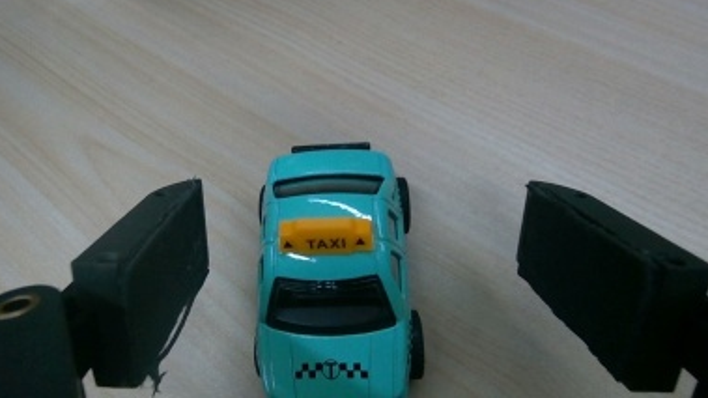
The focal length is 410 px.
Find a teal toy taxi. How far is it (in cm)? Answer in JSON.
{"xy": [339, 331], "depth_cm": 8.8}
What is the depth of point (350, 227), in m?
0.092
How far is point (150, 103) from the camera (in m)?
0.149
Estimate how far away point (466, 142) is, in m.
0.129
